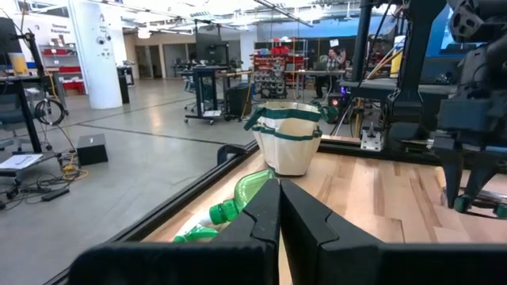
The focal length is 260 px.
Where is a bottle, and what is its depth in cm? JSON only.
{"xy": [224, 212], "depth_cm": 39.3}
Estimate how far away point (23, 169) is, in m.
2.525
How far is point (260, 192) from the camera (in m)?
0.090
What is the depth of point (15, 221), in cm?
194.2
